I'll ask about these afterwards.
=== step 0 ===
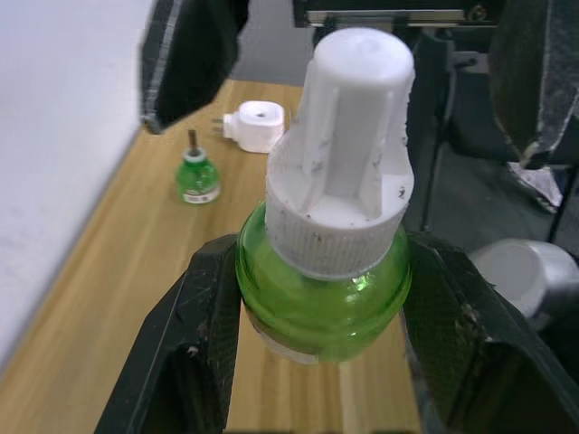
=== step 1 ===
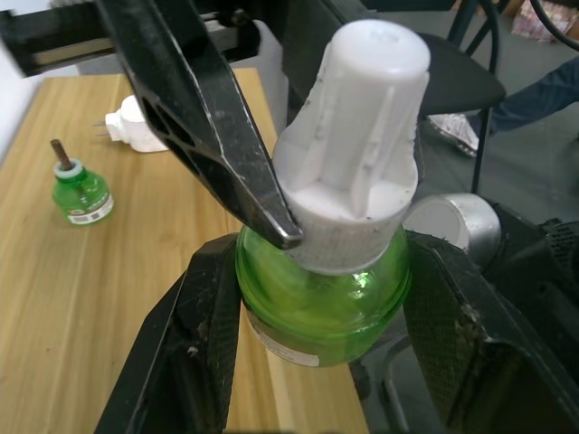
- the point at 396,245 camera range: 0.078 m
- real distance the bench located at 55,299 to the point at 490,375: 0.302 m
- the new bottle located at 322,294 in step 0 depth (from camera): 0.069 m
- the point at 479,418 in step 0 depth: 0.062 m
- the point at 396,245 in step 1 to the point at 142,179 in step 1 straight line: 0.342 m
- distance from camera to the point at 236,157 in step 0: 0.443 m
